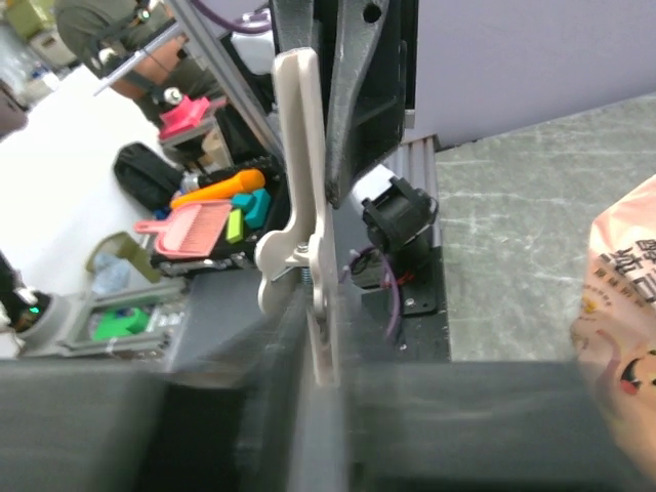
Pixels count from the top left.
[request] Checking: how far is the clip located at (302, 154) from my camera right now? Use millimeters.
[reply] Roughly 129 millimeters.
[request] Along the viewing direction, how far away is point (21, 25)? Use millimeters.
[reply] Roughly 2401 millimeters.
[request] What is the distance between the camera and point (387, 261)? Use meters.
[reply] Roughly 0.618 meters.
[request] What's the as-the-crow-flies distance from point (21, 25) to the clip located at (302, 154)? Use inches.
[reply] Roughly 126.6 inches.
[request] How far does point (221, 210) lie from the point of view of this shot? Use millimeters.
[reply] Roughly 816 millimeters.
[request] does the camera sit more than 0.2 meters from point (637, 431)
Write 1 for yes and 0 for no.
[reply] 1
